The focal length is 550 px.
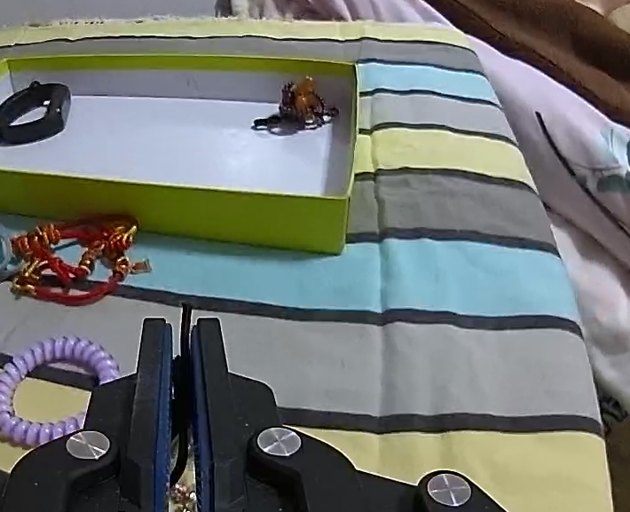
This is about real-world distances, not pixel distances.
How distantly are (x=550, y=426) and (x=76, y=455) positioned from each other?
0.608 feet

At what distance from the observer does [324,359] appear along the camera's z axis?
22.1 cm

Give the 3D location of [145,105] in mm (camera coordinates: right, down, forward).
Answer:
(-119, -108, 366)

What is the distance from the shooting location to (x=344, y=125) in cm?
35.0

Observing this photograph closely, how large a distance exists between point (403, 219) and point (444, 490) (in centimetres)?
21.8

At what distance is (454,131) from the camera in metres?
0.346

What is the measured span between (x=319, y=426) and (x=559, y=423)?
0.097 meters

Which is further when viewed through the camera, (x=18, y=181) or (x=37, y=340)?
(x=18, y=181)

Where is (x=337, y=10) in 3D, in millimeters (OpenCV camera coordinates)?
(39, -300, 633)

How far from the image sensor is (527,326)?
0.234m

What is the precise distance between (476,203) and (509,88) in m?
0.254

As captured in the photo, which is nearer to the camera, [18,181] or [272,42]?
[18,181]

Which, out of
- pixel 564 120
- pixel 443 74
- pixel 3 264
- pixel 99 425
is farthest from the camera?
pixel 564 120

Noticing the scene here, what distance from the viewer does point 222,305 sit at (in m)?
0.239

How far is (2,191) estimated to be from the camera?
259 millimetres

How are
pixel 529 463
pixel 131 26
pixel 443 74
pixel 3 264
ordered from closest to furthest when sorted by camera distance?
pixel 529 463
pixel 3 264
pixel 443 74
pixel 131 26

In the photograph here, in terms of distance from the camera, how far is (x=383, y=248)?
0.267m

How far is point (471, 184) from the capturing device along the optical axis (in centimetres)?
30.5

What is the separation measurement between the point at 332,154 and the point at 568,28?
474 millimetres

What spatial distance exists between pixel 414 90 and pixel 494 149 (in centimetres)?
8.6

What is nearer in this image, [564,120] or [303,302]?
[303,302]

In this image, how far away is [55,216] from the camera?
0.269 metres

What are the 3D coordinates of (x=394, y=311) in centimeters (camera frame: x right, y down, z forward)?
(3.5, 2.5, 23.9)
